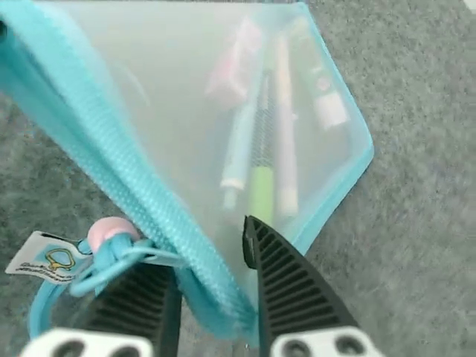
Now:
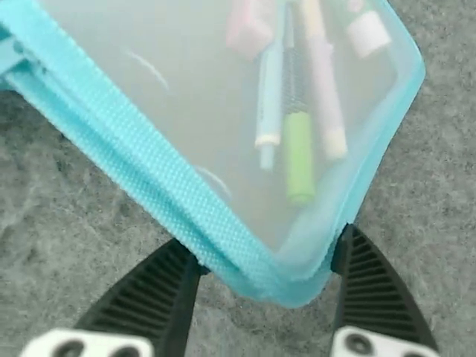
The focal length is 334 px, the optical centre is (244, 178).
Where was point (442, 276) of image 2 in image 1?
out of view
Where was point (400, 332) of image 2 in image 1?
on the gripper
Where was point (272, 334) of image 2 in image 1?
out of view
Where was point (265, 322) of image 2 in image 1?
out of view
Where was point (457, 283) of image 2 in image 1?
out of view
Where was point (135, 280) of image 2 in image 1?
on the gripper
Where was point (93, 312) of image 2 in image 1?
on the gripper
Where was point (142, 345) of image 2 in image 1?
on the gripper
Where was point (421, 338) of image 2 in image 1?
on the gripper
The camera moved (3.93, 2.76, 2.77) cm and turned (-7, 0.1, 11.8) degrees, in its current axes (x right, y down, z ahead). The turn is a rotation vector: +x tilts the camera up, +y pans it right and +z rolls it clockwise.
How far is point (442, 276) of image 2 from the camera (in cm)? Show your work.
Match in image 1: out of view, so can't triangulate
Depth ~ 21.7 cm
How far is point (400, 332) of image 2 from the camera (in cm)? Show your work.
Match in image 1: it moves with the camera, so can't triangulate
Depth ~ 8.2 cm
